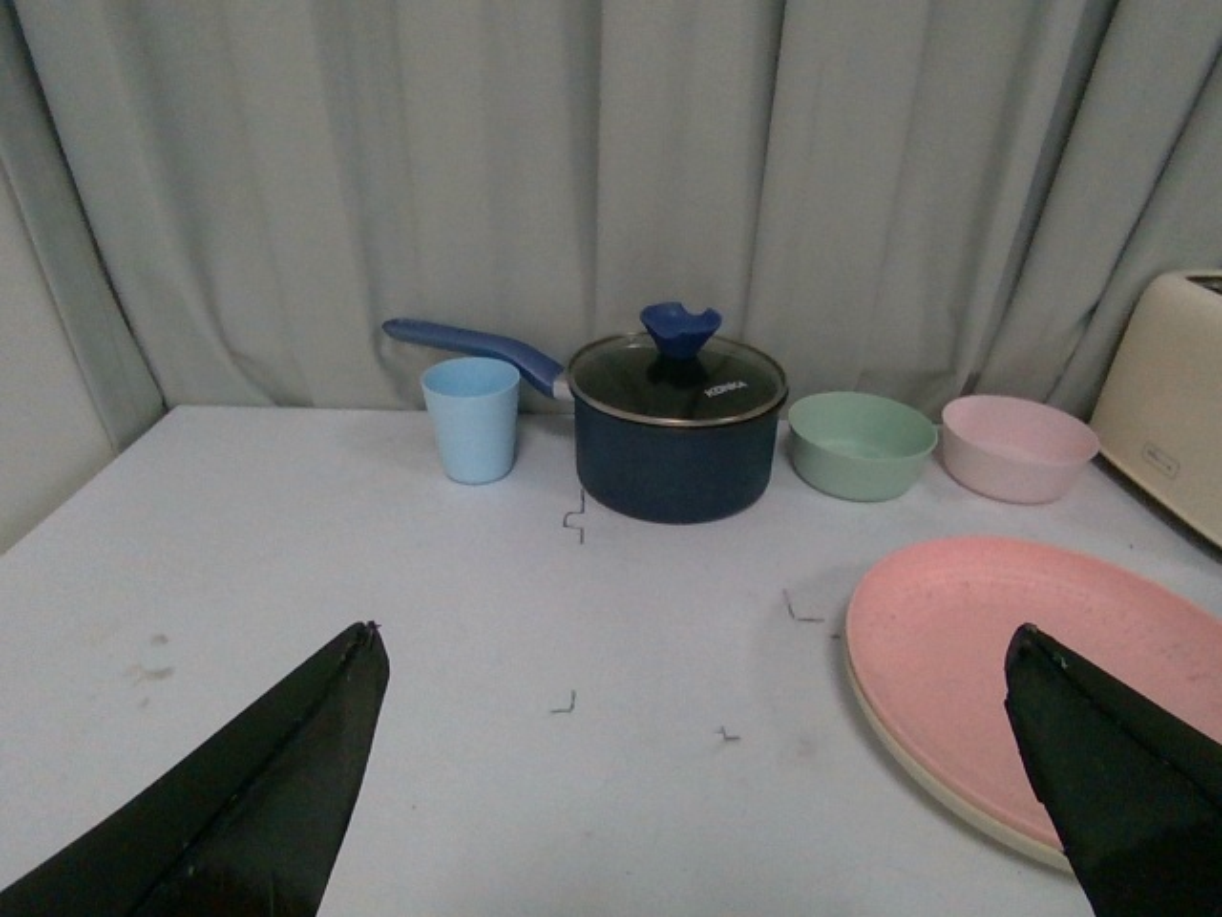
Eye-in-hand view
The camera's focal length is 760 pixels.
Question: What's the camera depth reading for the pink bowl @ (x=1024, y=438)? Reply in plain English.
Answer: From the lens, the pink bowl @ (x=1024, y=438) is about 0.664 m away.

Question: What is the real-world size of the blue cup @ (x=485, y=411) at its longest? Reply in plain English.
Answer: At full length, the blue cup @ (x=485, y=411) measures close to 0.102 m.

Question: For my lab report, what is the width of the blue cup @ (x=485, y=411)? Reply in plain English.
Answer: Side to side, the width of the blue cup @ (x=485, y=411) is about 0.063 m.

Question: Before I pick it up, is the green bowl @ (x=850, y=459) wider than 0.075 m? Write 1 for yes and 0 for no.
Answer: 1

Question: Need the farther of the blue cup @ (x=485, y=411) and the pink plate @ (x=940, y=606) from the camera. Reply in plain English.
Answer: From the camera's viewpoint, the farther of the blue cup @ (x=485, y=411) and the pink plate @ (x=940, y=606) is the blue cup.

